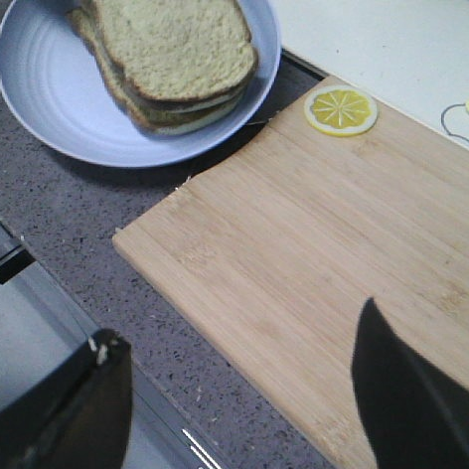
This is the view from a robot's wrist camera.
How far left or right should I steer the arm to line up with the wooden cutting board at 269,250?
Answer: 1 inch right
Approach-axis distance from fingertips to the wooden cutting board at 269,250, please.
Answer: about 8 inches
What is the projected distance from the fingertips to the bread at 184,55 along the approach direction?
Answer: about 12 inches
